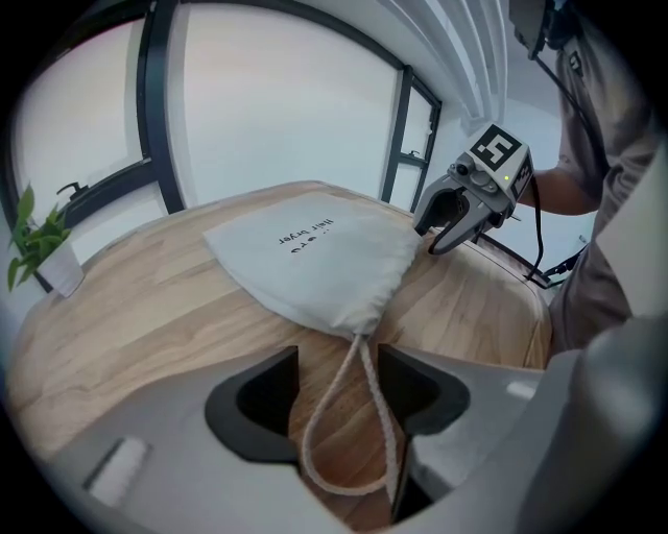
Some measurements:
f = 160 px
3D dist the bag at pixel 314,256 to point 405,282 (mm): 97
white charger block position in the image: no white charger block in this image
